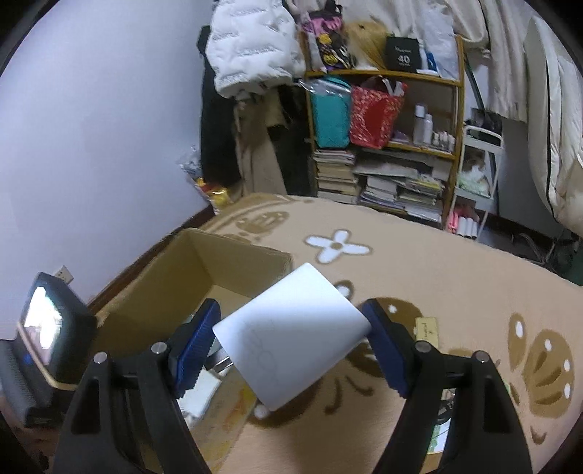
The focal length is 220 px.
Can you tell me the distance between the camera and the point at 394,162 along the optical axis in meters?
0.944

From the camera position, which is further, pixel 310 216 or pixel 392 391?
pixel 310 216

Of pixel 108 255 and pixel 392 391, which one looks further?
pixel 108 255

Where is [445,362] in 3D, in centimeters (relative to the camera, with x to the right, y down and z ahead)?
(5.8, 4.5, 6.0)

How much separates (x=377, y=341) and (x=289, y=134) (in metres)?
1.149

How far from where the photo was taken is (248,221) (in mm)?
490

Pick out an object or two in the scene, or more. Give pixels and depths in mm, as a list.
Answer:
- box (233,263): 256 mm
- tan rug (436,269): 300 mm
- white square block (292,336): 94 mm
- crowded bookshelf (386,146): 844 mm
- small wooden tag (426,329): 229 mm

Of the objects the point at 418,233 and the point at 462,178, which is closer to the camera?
the point at 418,233

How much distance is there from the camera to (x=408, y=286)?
0.937 feet

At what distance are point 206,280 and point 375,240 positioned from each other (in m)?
0.282

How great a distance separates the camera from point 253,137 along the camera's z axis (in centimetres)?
97.9

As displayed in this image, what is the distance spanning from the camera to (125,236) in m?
0.913

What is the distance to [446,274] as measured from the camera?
0.290m

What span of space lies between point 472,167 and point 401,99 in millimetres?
439

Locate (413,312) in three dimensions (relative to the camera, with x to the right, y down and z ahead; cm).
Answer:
(15.9, 9.2, 25.3)

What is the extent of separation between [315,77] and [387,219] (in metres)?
0.787

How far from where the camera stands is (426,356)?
0.063m

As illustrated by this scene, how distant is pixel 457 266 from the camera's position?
0.297m
